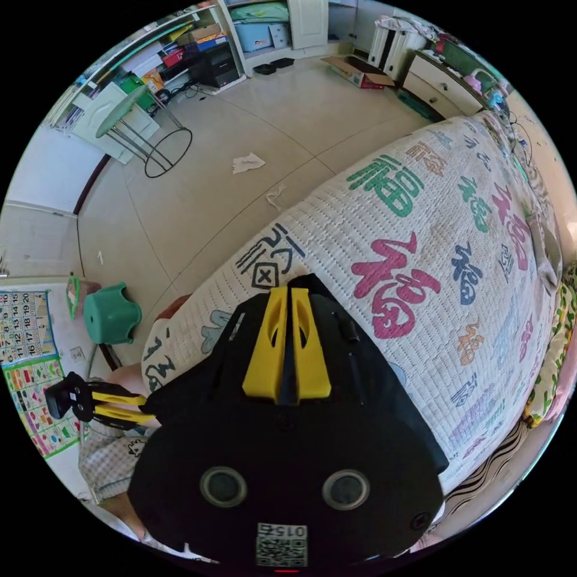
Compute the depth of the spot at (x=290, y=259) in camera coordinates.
0.178 m
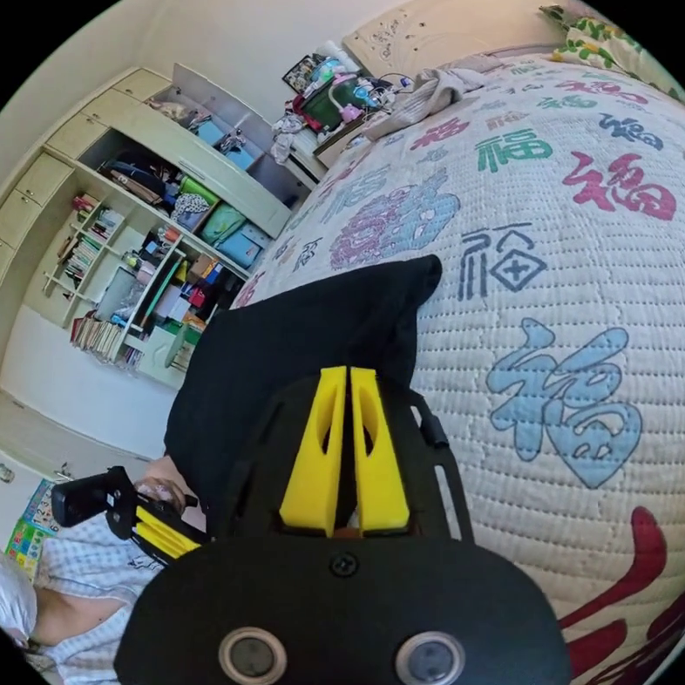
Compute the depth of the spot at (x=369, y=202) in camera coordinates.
0.357 m
